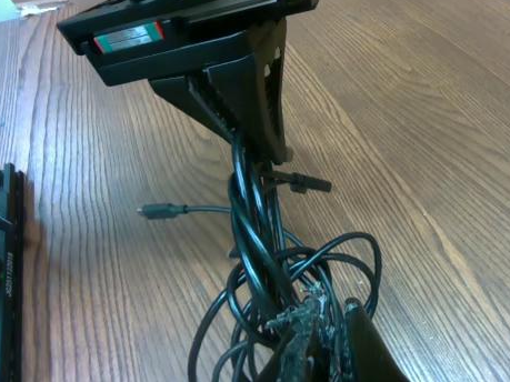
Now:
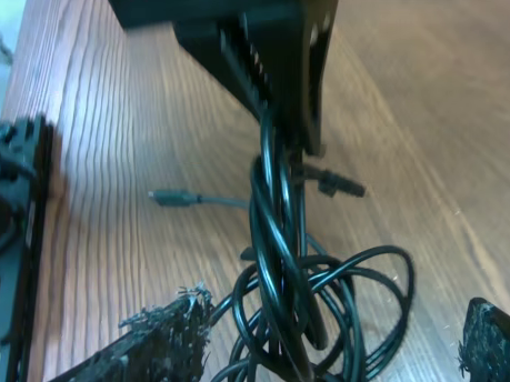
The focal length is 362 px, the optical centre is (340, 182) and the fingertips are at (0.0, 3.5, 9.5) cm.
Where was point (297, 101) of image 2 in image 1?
[259, 125]
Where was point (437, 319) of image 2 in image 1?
[414, 315]
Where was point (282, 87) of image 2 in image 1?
[246, 115]
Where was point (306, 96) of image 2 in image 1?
[266, 118]
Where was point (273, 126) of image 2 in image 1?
[243, 146]
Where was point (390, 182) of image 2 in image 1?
[359, 192]
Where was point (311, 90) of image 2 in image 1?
[271, 111]
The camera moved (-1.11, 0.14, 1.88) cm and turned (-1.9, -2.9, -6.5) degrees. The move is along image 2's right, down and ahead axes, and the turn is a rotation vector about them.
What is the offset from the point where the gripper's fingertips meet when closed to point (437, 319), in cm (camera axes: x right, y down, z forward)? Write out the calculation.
In image 1: (414, 315)
Lens distortion: small
Corrected for the turn = (414, 315) rotated by (1.9, 2.9, 6.5) degrees = (417, 311)
Disparity in x = 417 - 437 = -20 px
Pixels from centre = 417 - 340 = 77 px
Depth = (focal length * move right - pixels from centre * move ahead) / disparity = (362 * (-1.11) - 77 * 1.88) / (-20) = (-401.82 - 144.76) / (-20) = -546.58 / (-20) = 27.3 cm
Right of the camera = (x - centre x) * depth / focal length = (437 - 340) * 27.3 / 362 = 7.3 cm
Down from the camera = (y - centre y) * depth / focal length = (319 - 182) * 27.3 / 362 = 10.3 cm
From the fingertips = (right, down, depth) - fingertips = (7.3, 10.3, 27.3) - (0.0, 3.5, 9.5) = (7.3, 6.8, 17.8) cm
Between the fingers? no
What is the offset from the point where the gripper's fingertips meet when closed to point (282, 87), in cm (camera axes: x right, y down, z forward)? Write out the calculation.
In image 1: (246, 115)
Lens distortion: small
Corrected for the turn = (246, 115) rotated by (1.9, 2.9, 6.5) degrees = (273, 94)
Disparity in x = 273 - 282 = -9 px, too small to triangulate
Estimated depth ~ 14.2 cm
Right of the camera = (x - centre x) * depth / focal length = (282 - 340) * 14.2 / 362 = -2.3 cm
Down from the camera = (y - centre y) * depth / focal length = (87 - 182) * 14.2 / 362 = -3.7 cm
From the fingertips = (right, down, depth) - fingertips = (-2.3, -3.7, 14.2) - (0.0, 3.5, 9.5) = (-2.3, -7.2, 4.7) cm
Between the fingers? no
